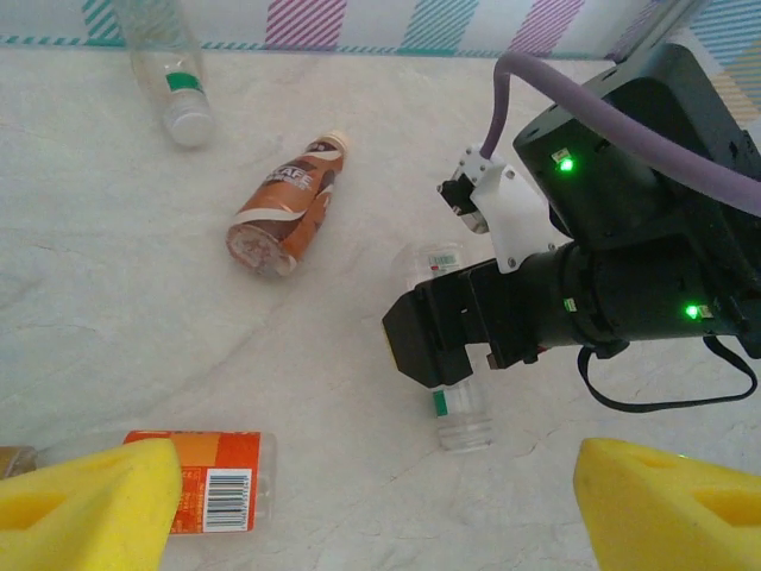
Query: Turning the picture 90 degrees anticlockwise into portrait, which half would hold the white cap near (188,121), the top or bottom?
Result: bottom
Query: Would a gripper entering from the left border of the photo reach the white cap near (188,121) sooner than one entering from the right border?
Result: yes
